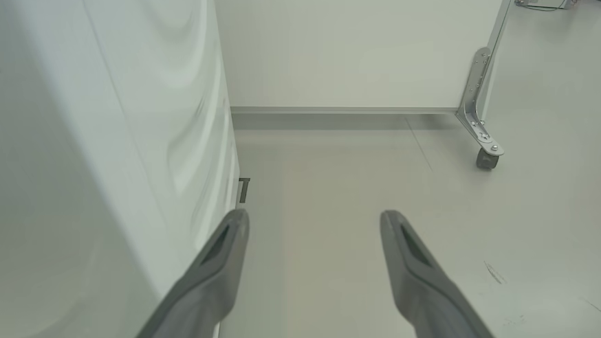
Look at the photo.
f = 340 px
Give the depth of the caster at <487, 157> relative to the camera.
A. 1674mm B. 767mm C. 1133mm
B

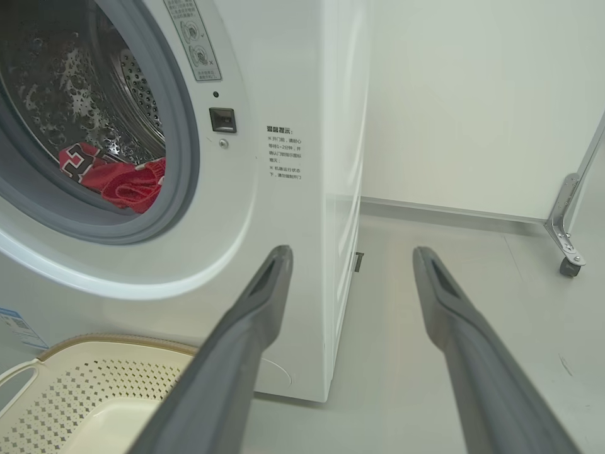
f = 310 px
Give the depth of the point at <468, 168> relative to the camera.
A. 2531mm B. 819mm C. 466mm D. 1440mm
B

